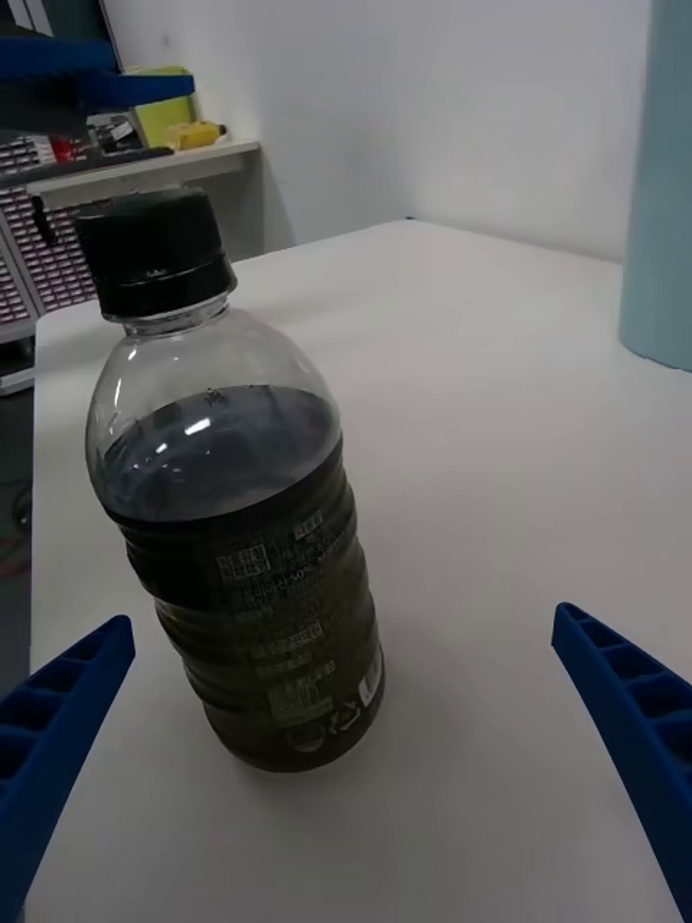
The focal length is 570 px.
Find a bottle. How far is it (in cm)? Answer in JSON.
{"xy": [219, 463], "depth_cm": 13.2}
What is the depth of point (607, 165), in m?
0.582
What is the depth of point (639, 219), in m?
0.385
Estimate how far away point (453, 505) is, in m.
0.308
